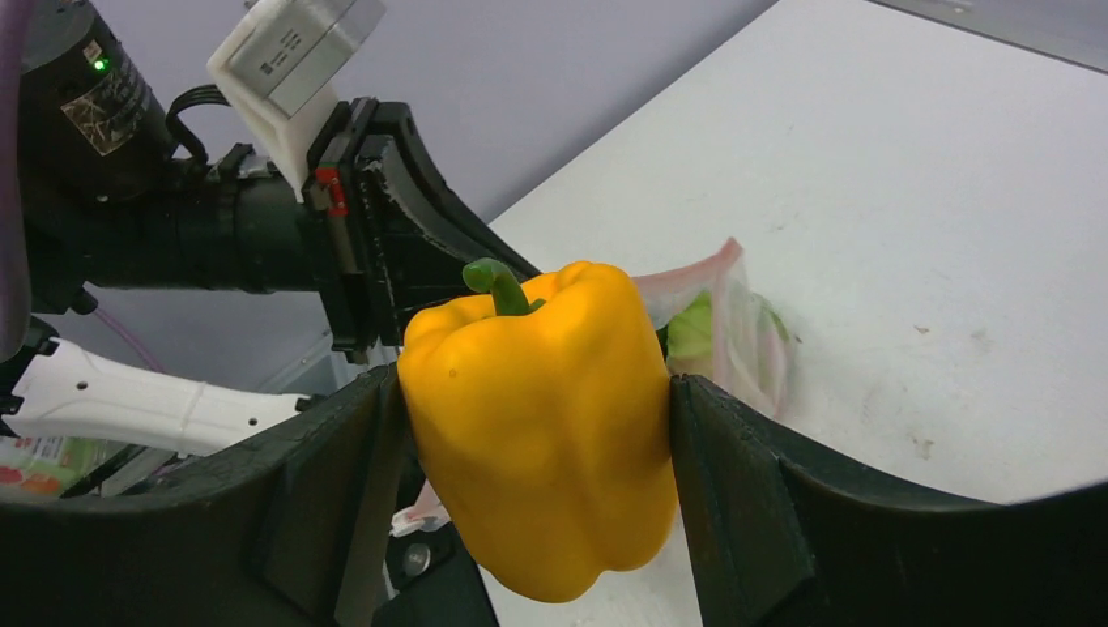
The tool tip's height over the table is 343 mm.
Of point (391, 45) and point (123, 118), point (391, 45) is lower.
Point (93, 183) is 408 mm above the table.
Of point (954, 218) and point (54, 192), point (54, 192) is higher.
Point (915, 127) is 0 mm above the table.
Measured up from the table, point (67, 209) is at 405 mm.
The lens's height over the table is 461 mm.
